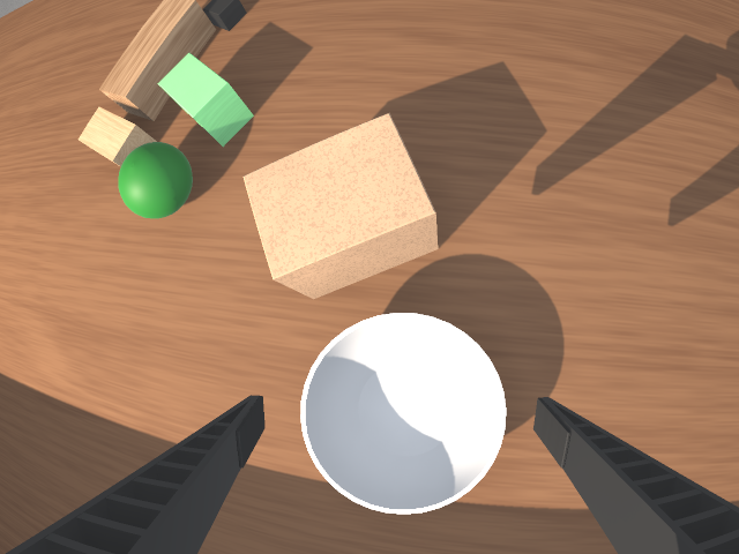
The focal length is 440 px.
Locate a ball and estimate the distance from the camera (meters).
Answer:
[155,180], 0.282 meters

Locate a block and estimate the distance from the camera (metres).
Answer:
(207,98), 0.289 metres

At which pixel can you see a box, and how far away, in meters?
(342, 209), 0.226 meters

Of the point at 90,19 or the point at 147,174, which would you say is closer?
the point at 147,174

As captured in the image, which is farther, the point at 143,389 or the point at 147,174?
the point at 143,389

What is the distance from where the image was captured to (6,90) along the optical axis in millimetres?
440

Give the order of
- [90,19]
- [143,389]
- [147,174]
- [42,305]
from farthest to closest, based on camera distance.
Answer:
[90,19], [42,305], [143,389], [147,174]

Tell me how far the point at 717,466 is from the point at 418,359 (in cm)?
24.5

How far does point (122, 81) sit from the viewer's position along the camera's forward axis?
319 millimetres

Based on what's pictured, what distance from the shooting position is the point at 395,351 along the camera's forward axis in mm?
274

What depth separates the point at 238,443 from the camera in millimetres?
130

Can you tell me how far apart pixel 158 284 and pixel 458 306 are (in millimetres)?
233

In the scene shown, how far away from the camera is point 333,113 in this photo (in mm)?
326

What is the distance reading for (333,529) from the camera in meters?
0.267

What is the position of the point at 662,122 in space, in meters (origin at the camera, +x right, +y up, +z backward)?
(0.235, 0.124, -0.280)

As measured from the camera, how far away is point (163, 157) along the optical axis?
0.286 meters

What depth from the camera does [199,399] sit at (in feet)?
0.985

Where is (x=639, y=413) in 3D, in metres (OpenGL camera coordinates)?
(0.183, -0.093, -0.247)

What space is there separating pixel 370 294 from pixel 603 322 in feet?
0.528

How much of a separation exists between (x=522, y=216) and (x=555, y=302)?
6.4 cm

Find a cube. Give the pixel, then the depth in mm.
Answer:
[224,13], 344 mm

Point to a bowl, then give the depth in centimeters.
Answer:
(403, 413), 27.1 centimeters
